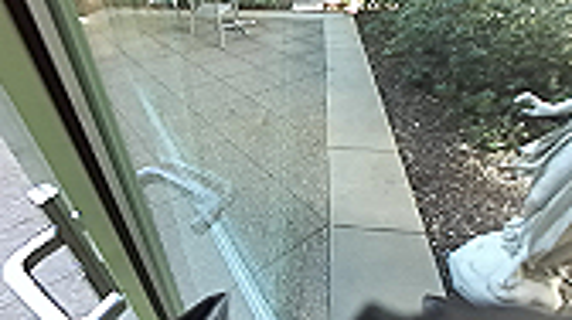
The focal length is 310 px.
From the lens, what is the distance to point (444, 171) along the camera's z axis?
1.729m

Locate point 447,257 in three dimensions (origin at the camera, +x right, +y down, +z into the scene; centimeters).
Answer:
(68.0, 40.6, 127.8)

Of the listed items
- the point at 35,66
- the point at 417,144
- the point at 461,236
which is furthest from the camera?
the point at 417,144

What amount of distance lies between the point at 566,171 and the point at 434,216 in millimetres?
537

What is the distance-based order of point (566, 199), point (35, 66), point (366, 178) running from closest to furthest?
point (35, 66) < point (566, 199) < point (366, 178)

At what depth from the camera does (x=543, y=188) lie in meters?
0.990

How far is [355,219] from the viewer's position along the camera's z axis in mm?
1385

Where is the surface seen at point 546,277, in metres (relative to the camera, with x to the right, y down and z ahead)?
(1.014, 0.456, 1.184)

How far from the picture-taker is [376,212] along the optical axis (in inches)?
55.93

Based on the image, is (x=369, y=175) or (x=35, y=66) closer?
(x=35, y=66)

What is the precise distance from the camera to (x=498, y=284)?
1118 millimetres

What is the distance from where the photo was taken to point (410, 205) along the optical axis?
4.741 ft

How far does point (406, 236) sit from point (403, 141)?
0.819m

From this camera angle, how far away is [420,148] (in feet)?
6.240

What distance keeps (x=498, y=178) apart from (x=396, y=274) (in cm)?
96.1

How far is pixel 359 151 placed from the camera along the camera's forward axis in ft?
5.881

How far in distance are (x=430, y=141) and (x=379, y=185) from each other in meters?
0.642

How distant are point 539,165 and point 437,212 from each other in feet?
2.168

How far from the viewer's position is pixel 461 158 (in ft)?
5.981

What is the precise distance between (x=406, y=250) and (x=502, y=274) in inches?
13.79

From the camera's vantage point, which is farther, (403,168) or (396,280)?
(403,168)

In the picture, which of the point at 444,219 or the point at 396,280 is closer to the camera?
the point at 396,280

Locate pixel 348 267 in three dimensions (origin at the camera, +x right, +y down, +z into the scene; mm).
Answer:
(250, 419, 1198)
